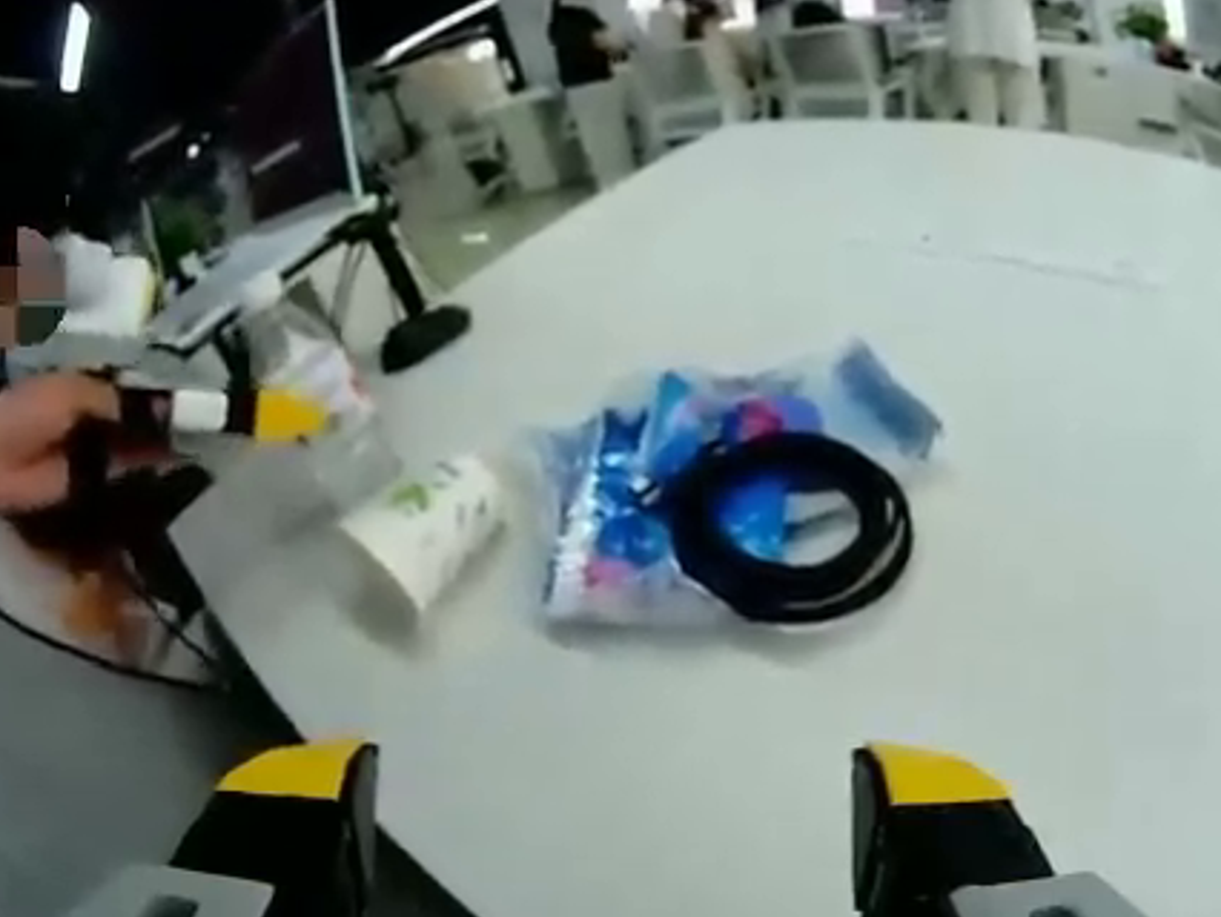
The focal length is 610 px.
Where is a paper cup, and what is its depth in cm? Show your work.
Pixel: (419, 534)
Edge pixels: (399, 479), (462, 568)
Size in the image = √((462 - 399)² + (568 - 479)²) = 109 px
Physical size ≈ 5.6 cm
Distance = focal length × physical size / size in the image = 610 × 5.6 / 109 = 31.3 cm
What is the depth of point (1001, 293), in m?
0.379
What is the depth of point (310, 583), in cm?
35.8
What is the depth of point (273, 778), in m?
0.083
